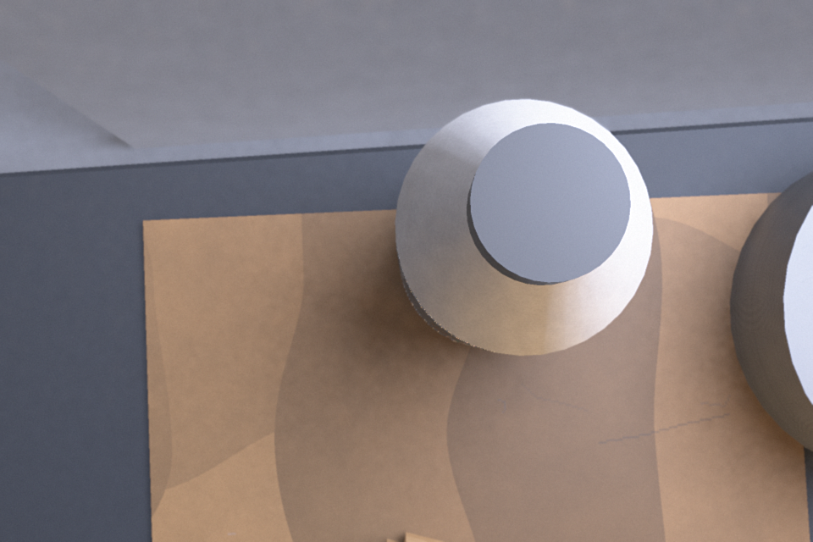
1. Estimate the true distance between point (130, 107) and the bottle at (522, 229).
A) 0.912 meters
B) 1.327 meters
A
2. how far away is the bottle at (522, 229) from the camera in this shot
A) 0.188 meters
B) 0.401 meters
A
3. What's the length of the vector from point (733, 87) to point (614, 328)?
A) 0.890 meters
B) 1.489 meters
A
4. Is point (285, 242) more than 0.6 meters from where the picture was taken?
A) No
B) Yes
A
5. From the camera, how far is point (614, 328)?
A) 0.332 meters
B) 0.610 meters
A
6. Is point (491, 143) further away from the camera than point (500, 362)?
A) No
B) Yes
A
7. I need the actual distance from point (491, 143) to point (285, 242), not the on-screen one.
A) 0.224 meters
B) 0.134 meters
B
